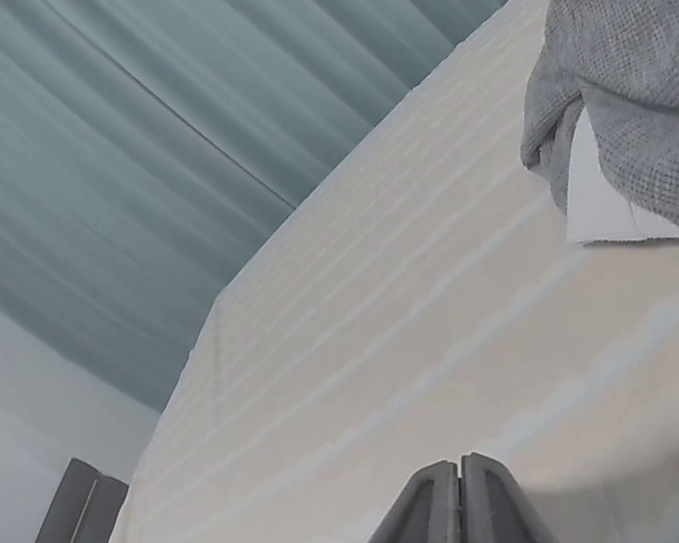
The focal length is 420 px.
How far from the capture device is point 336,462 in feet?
1.022

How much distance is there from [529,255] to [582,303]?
0.067m

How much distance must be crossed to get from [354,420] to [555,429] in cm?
18.1

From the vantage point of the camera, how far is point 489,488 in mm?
79

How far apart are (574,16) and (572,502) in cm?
24.1

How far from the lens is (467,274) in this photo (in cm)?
31.0

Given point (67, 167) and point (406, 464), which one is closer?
point (406, 464)

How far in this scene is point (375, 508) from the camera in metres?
0.246

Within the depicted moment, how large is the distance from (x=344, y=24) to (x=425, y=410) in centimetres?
126.2

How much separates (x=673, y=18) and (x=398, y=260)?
0.331 meters

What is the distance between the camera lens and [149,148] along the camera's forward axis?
1.518 meters

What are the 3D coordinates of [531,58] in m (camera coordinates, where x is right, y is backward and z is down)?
(0.236, -0.469, -0.277)

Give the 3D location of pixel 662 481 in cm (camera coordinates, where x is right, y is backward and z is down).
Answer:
(11.3, -11.8, 8.1)

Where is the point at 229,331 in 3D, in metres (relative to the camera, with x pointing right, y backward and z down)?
(-0.247, -0.964, 0.132)

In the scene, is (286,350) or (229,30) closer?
(286,350)

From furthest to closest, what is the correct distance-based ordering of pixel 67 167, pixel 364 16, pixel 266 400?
pixel 67 167 > pixel 364 16 > pixel 266 400

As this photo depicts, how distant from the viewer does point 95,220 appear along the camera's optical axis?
171.2 cm

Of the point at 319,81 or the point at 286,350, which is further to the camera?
the point at 319,81

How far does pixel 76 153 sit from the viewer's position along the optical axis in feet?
5.088

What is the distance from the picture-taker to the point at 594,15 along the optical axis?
16.7 centimetres

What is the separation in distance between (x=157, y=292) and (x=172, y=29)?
110.1cm

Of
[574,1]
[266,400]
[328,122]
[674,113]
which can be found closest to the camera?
[674,113]

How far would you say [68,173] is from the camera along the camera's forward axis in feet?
5.238
